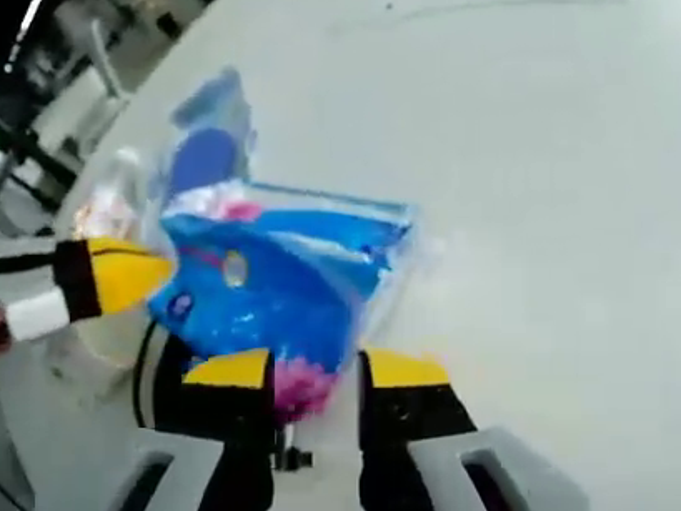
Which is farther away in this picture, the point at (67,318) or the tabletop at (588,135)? Farther: the tabletop at (588,135)
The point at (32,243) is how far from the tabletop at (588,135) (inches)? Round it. 12 in
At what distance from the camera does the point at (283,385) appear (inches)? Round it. It's 5 in away.
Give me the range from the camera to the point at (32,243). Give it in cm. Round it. It's about 15 cm away.
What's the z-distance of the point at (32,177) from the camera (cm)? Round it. Somewhere near 120 cm.
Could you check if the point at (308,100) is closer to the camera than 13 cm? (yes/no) No.
